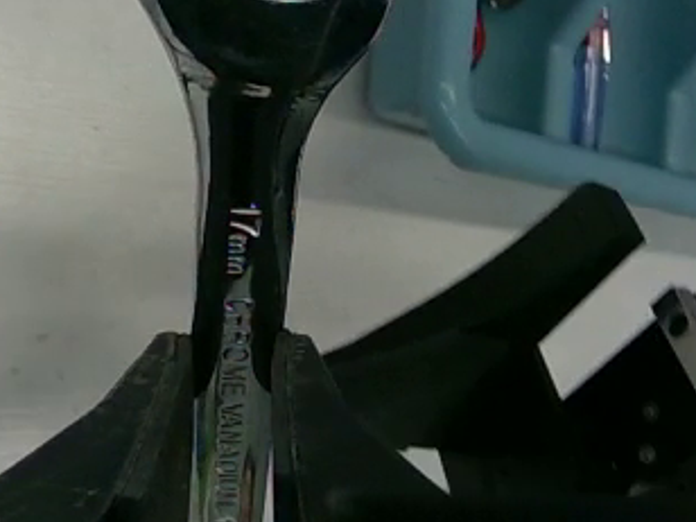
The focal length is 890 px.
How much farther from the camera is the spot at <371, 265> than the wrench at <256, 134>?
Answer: about 30.4 cm
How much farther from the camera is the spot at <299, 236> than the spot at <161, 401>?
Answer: about 28.6 cm
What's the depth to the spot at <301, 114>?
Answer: about 12.4 cm
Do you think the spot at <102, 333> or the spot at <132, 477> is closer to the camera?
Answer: the spot at <132, 477>
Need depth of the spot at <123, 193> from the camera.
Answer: about 33.1 cm
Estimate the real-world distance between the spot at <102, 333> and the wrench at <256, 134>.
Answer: about 22.3 cm
